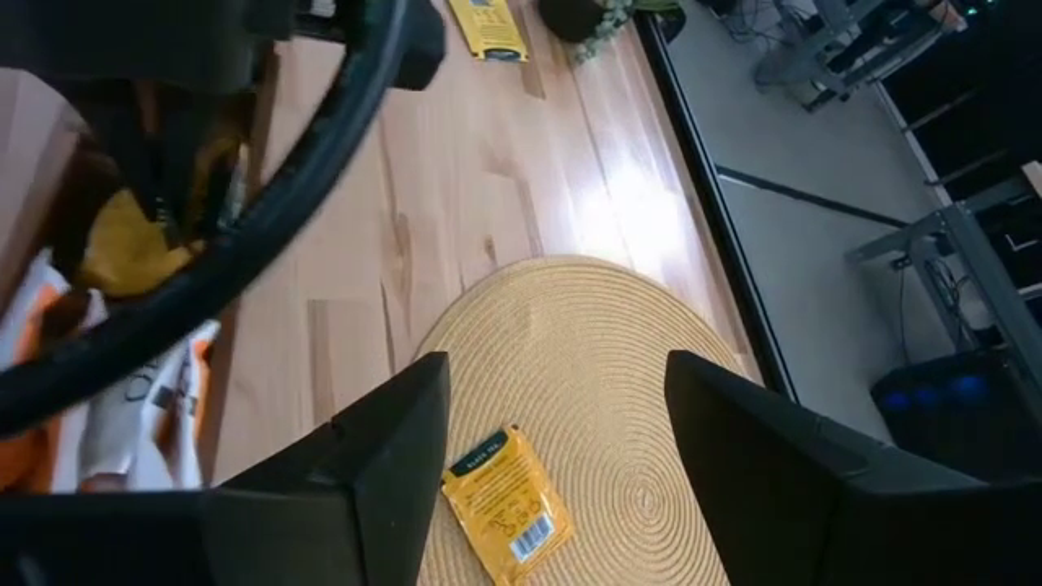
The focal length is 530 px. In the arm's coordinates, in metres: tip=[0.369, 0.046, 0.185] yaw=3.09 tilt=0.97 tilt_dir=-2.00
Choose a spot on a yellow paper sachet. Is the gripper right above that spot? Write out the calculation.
Yellow paper sachet: pixel (505, 498)
Where the gripper would land: (346, 503)
Offset right in the image: about 0.088 m
Offset up in the image: about 0.009 m
Image right, in the arm's axes = (cos(yaw), sin(yaw)) = (cos(3.09), sin(3.09)) = (-0.999, 0.052)
Image up, in the arm's axes = (-sin(yaw), cos(yaw)) = (-0.052, -0.999)
Move = offset right * image right + offset up * image up = 0.088 * (-0.999, 0.052) + 0.009 * (-0.052, -0.999) = (-0.088, -0.004) m
Goal = tip + move = (0.369, 0.046) + (-0.088, -0.004) = (0.281, 0.042) m
Length of the move = sqrt((-0.088)^2 + (-0.004)^2) = 0.088 m
Lined up (within 0.02 m)? 0.088 >= 0.02, so no
